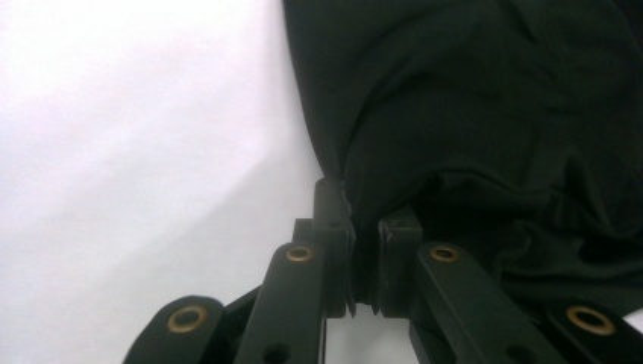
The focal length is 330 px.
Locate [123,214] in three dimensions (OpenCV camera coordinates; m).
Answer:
(-0.068, 0.011, 0.113)

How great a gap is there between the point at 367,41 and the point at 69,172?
0.14 m

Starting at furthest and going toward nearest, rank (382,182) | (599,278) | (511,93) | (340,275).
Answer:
(511,93) → (599,278) → (382,182) → (340,275)

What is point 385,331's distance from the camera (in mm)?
115

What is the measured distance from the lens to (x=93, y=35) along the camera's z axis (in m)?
0.14

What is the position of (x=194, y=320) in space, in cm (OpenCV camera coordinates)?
(-2.2, 2.4, 5.6)

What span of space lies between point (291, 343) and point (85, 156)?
0.11m

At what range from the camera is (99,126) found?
0.404ft

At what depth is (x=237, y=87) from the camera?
0.14 meters

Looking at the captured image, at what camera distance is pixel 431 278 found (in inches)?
2.55

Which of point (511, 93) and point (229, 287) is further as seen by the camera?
point (511, 93)

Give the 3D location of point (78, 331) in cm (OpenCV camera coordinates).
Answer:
(-7.3, 4.5, 9.8)

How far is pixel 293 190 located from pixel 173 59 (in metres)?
0.08

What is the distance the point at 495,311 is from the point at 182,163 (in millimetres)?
111

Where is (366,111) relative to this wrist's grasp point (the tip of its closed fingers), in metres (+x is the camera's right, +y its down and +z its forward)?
(0.008, -0.036, 0.018)

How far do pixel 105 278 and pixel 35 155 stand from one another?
0.170 ft

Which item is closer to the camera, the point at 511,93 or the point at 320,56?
the point at 320,56

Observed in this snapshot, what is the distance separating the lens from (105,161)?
0.12 metres

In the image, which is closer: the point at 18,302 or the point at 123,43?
the point at 18,302

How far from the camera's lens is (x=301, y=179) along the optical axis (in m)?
0.13

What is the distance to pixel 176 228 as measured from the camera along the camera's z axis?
0.12m

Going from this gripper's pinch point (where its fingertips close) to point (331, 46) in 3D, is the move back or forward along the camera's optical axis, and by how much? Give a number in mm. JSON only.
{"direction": "forward", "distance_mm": 36}

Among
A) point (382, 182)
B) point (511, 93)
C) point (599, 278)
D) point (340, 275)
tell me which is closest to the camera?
point (340, 275)

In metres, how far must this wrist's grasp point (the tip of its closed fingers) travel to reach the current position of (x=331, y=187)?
0.02

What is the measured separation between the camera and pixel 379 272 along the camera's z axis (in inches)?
3.29

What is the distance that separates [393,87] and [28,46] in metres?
0.15

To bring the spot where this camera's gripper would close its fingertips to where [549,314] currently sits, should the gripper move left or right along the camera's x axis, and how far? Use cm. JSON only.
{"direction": "right", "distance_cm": 3.1}
